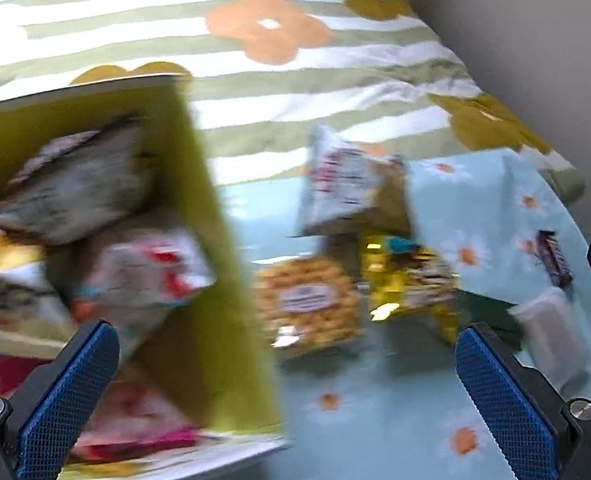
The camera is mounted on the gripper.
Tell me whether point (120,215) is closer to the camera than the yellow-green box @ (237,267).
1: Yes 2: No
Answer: 2
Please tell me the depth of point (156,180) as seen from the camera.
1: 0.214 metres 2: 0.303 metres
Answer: 2
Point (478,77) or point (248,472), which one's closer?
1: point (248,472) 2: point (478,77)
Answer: 1
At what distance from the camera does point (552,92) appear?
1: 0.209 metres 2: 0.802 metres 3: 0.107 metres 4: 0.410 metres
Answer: 2
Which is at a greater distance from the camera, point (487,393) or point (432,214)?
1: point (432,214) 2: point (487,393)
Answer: 1
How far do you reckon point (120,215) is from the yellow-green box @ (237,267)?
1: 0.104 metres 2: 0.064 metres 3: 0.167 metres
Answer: 1
